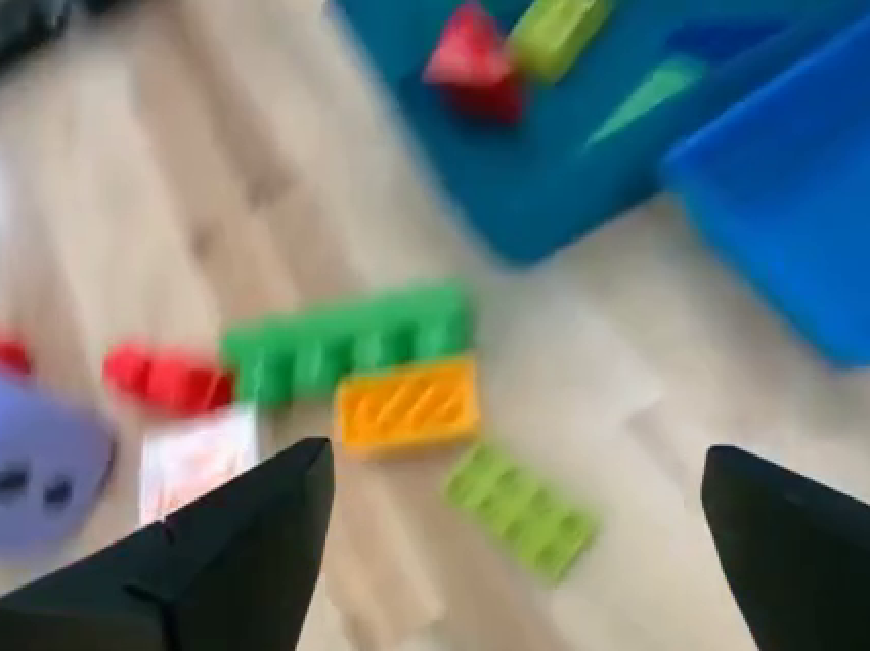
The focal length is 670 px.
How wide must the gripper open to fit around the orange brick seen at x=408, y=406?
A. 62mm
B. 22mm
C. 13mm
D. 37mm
D.

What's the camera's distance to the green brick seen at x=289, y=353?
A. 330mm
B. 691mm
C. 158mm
A.

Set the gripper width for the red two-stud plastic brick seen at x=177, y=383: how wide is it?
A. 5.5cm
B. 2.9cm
B.

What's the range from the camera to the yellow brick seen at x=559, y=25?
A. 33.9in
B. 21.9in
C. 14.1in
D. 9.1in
C.

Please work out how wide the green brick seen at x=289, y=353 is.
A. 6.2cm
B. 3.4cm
B.

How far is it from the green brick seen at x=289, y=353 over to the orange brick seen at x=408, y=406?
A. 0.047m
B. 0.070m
B.

